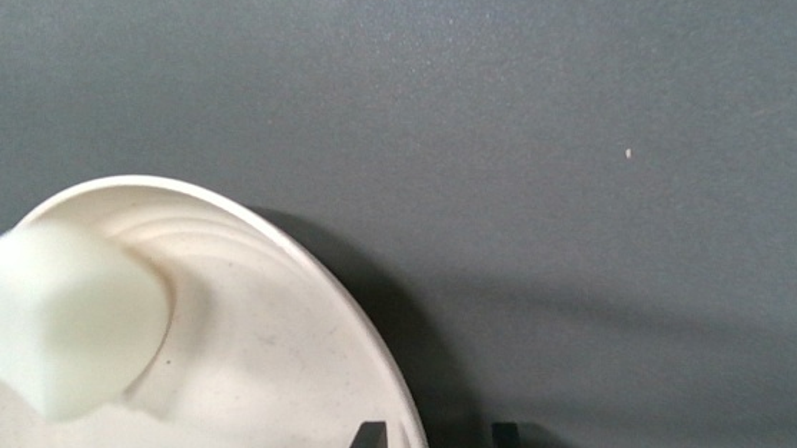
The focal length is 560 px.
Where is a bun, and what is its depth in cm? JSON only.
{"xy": [73, 322], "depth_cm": 15.7}
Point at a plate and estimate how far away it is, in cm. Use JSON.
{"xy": [288, 351], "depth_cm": 17.6}
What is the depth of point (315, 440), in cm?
17.8
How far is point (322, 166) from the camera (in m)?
0.17
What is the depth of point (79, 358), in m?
0.16
